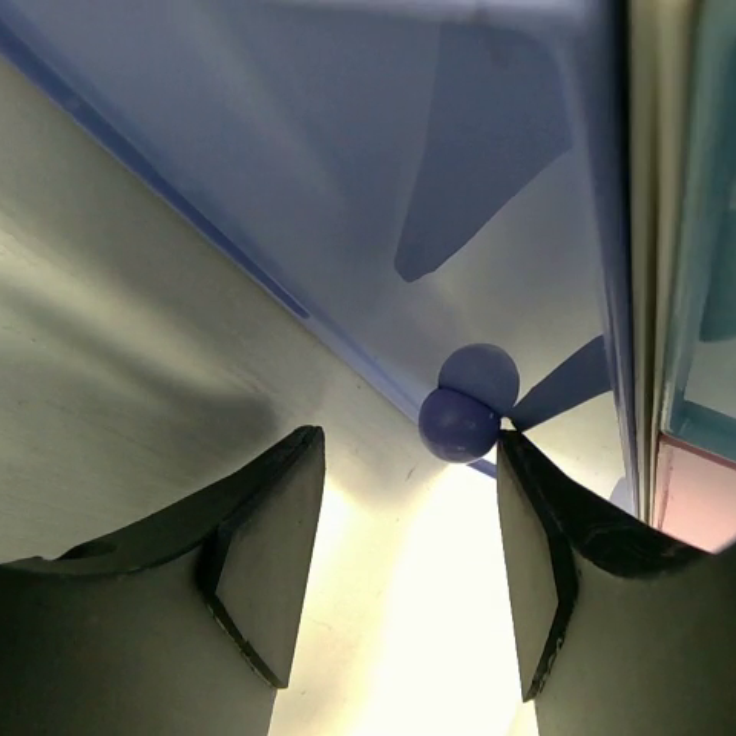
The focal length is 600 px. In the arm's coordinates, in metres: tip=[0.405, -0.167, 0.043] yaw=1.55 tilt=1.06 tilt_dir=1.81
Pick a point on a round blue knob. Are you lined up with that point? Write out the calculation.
Round blue knob: pixel (457, 425)
Spot straight below the gripper: (408, 441)
Error right in the image: about -0.001 m
Error up in the image: about 0.013 m
Image right, in the arm's axes = (cos(yaw), sin(yaw)) = (cos(1.55), sin(1.55)) = (0.021, 1.000)
Image up, in the arm's axes = (-sin(yaw), cos(yaw)) = (-1.000, 0.021)
Move = error right * image right + error up * image up = -0.001 * (0.021, 1.000) + 0.013 * (-1.000, 0.021) = (-0.013, -0.001) m
New position = tip + move = (0.405, -0.167) + (-0.013, -0.001) = (0.392, -0.168) m
Length of the move = sqrt((-0.013)^2 + (-0.001)^2) = 0.013 m
Lined up (within 0.02 m)? 0.013 < 0.02, so yes
